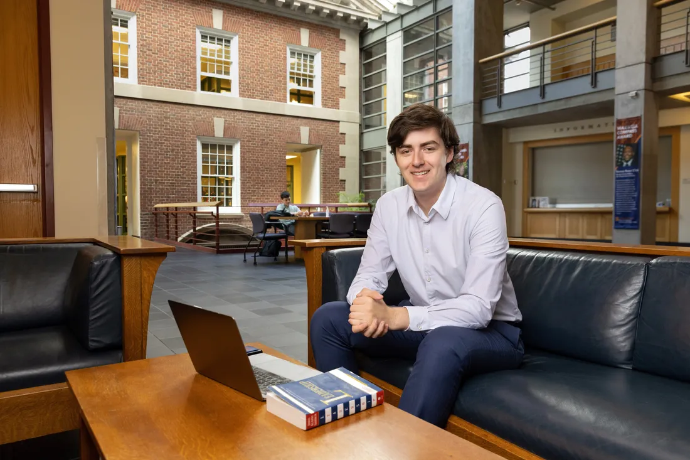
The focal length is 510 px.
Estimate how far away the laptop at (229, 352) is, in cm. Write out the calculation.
Edge pixels: (167, 300), (297, 380)
Actual size ~ 37.9 cm
Size in pixels = sqrt((297 - 167)**2 + (380 - 300)**2) = 153 px
Distance = focal length * actual size / size in pixels = 510 * 37.9 / 153 = 126.3 cm
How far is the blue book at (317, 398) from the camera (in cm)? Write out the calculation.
Edge pixels: (269, 412), (374, 384)
Actual size ~ 23.5 cm
Size in pixels = sqrt((374 - 269)**2 + (412 - 384)**2) = 109 px
Distance = focal length * actual size / size in pixels = 510 * 23.5 / 109 = 110.0 cm
